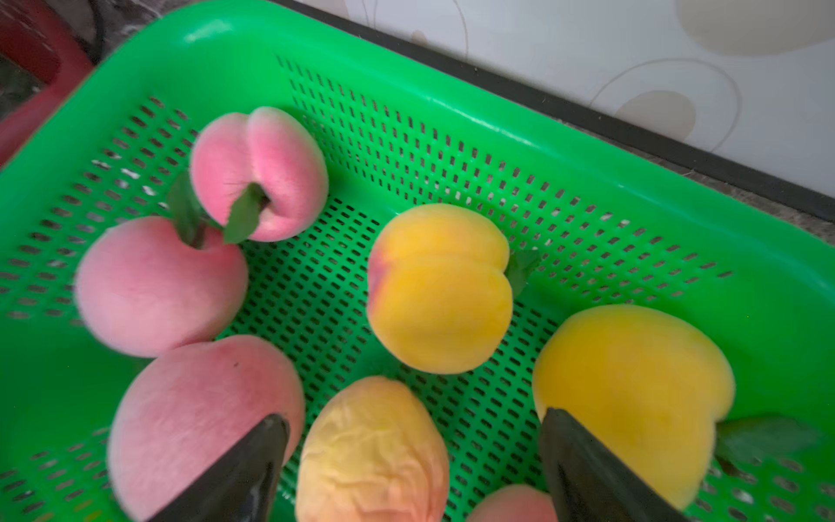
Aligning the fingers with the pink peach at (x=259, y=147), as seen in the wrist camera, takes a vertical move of 67 mm up.
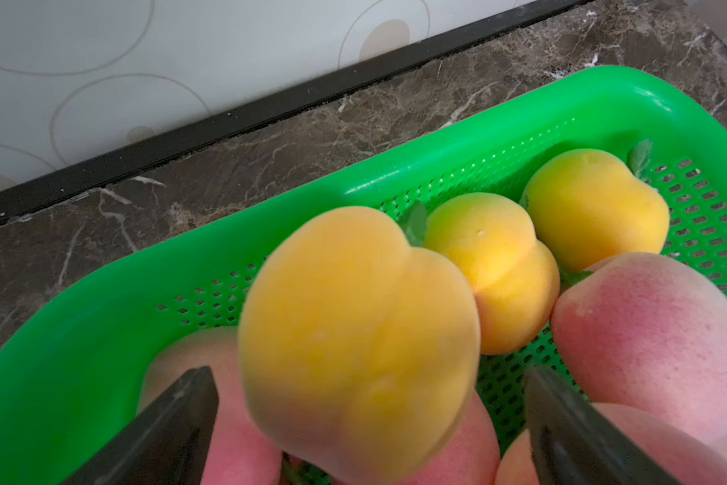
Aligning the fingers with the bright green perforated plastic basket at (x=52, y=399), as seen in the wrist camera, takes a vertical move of 25 mm down.
